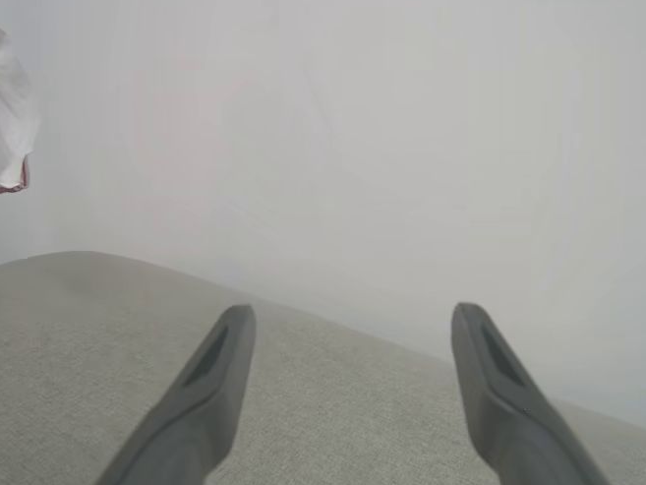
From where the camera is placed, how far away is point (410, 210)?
1.912 ft

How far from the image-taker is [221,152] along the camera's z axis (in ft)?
2.264

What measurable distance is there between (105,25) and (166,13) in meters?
0.126

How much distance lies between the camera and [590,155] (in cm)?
46.6

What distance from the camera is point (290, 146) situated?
2.083 ft

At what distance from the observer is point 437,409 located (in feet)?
1.170

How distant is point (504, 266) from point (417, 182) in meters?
0.138

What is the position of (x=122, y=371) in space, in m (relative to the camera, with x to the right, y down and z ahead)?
(-0.150, 0.097, 0.374)

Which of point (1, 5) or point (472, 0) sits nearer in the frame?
point (472, 0)

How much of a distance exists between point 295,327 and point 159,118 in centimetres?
42.8

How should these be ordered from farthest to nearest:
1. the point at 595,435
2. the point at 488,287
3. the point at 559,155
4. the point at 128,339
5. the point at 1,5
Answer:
the point at 1,5 > the point at 488,287 > the point at 559,155 > the point at 128,339 > the point at 595,435

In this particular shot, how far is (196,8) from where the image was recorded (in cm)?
63.4

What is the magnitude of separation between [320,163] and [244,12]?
0.208 metres

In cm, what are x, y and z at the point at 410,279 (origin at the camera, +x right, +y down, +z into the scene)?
(11.1, 4.7, 61.2)

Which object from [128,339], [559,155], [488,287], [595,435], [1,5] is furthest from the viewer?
[1,5]

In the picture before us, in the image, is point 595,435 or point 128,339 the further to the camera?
point 128,339

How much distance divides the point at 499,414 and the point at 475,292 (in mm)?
521

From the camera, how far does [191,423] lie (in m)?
0.082

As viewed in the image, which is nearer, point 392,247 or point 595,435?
point 595,435

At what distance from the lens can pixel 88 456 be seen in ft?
0.968

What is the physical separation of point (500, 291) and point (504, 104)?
0.696 ft

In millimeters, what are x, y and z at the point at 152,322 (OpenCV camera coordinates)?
(-153, 72, 448)

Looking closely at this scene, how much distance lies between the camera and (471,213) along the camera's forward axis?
54.9 centimetres
